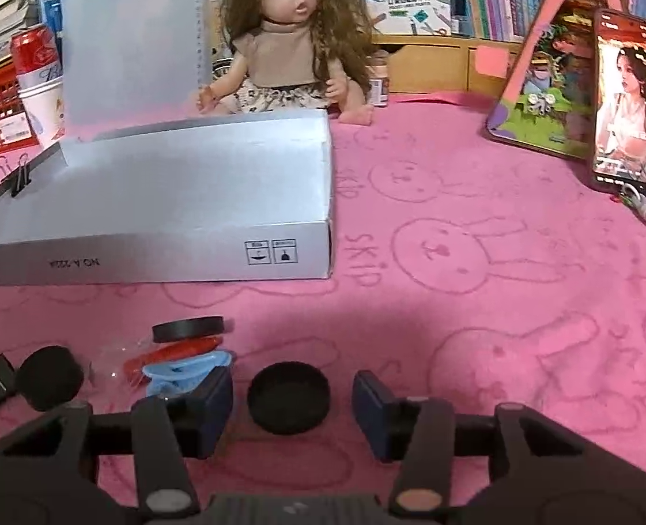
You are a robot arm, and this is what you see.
The phone at (629, 102) from the black disc at (188, 329), distance? No need to be exact. -> 39cm
What distance separates the blue clip at (184, 374) from the camera? No need to be exact. -> 17cm
Which is more close to camera, the spot at (370, 72) or the black disc at (188, 329)? -> the black disc at (188, 329)
Which of the phone at (629, 102) or the black puck at (50, 377) is the shorter distance from the camera? -> the black puck
The black lid at (289, 405) is how far from the camera? No need to be exact. -> 16cm
